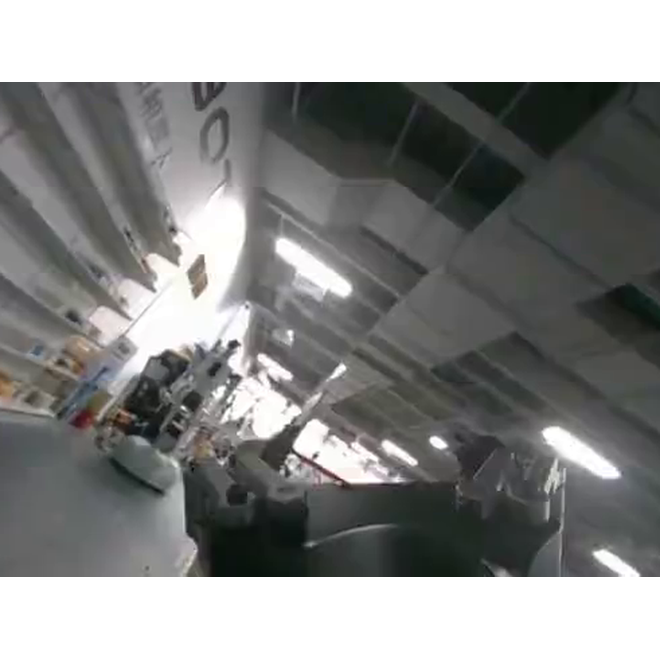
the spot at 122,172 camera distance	3.0 metres
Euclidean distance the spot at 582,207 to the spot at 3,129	3.2 metres
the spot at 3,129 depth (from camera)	2.0 metres
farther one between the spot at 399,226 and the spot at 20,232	the spot at 399,226
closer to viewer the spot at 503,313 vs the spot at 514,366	the spot at 503,313
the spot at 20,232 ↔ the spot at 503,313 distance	4.0 metres
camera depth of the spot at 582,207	2.8 metres
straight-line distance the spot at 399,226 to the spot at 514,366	2.4 metres
